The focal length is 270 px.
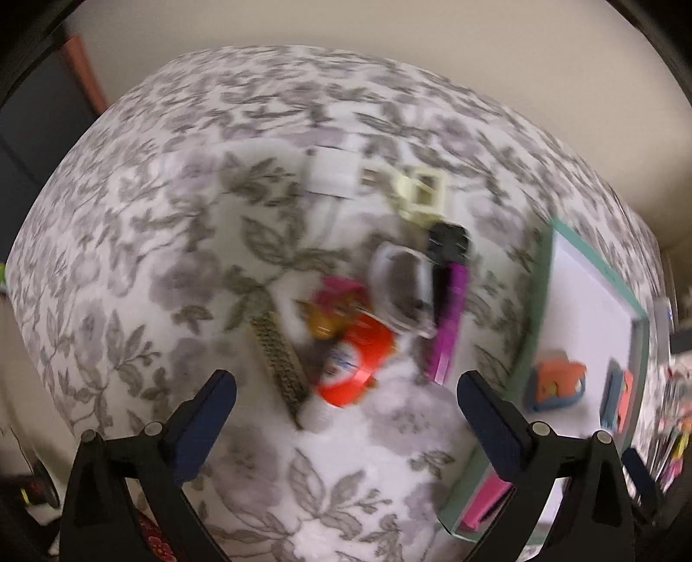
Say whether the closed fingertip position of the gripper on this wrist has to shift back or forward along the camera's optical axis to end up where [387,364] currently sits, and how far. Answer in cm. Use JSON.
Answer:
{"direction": "forward", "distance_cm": 4.9}

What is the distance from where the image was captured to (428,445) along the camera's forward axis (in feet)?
0.535

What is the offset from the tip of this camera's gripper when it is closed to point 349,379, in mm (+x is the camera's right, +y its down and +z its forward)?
(2, 8, 3)

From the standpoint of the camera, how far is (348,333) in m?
0.145

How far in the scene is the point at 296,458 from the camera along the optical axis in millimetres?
157

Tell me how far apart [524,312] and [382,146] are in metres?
0.208

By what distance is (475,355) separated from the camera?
184 mm

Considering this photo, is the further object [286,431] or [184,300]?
[184,300]

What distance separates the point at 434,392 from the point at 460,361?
0.102 feet

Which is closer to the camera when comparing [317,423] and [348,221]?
[317,423]

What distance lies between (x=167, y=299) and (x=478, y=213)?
0.289 m

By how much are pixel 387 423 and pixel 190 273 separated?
0.628 ft

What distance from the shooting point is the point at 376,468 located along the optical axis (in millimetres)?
157

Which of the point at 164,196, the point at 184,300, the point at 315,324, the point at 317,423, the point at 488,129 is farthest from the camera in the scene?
the point at 488,129

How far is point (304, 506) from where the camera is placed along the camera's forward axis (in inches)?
5.72

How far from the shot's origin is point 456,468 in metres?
0.157

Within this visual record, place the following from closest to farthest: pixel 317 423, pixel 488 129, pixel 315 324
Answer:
1. pixel 317 423
2. pixel 315 324
3. pixel 488 129

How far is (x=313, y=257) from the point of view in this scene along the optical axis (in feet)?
0.660

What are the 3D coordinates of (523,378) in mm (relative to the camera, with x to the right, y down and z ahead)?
(127, 58, 153)

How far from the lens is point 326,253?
0.664ft

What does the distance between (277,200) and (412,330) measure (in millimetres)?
155

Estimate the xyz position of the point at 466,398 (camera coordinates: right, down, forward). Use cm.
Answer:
(5.2, 4.3, 9.9)

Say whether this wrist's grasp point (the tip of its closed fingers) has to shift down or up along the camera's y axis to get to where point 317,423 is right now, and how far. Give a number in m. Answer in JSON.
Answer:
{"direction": "down", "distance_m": 0.037}

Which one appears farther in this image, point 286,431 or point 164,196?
point 164,196

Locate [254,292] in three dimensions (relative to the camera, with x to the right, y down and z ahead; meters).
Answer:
(-0.067, -0.003, 0.191)

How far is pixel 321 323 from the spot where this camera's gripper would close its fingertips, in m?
0.036

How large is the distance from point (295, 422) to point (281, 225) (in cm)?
15.1
